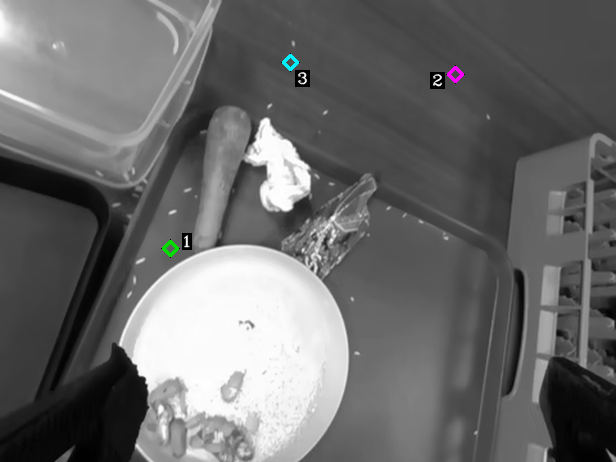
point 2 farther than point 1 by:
17.9 centimeters
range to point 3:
43.6 centimeters
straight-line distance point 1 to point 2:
41.6 centimeters
